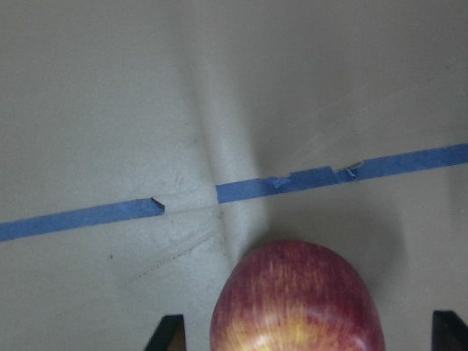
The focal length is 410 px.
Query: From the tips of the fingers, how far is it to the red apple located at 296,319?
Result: 0.8 centimeters
